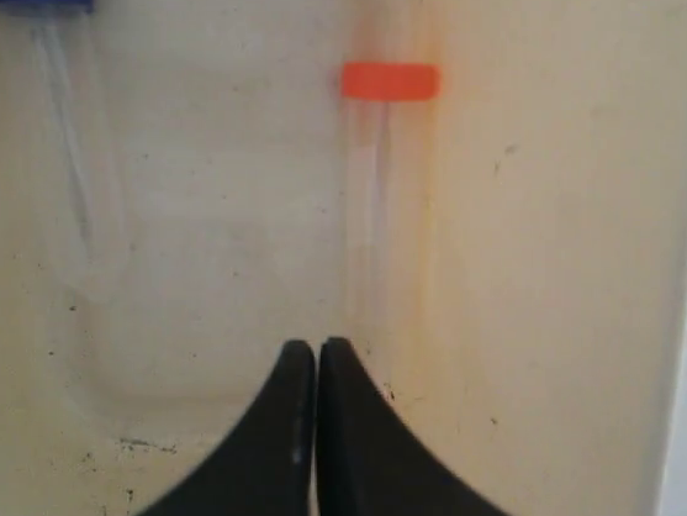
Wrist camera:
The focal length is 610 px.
Prompt: Give me the depth of the orange-capped tube @ <366, 211>. A rough figure will do.
Response: 251 mm

Prompt: distance camera the capped tubes @ <364, 187>
A rough figure will do.
Response: 248 mm

Prompt: What's the depth of the surface at <287, 437> in this frame? A rough figure will do.
Response: 83 mm

Prompt: How far from the camera would you say the surface at <350, 42> is? A rough figure will do.
Response: 233 mm

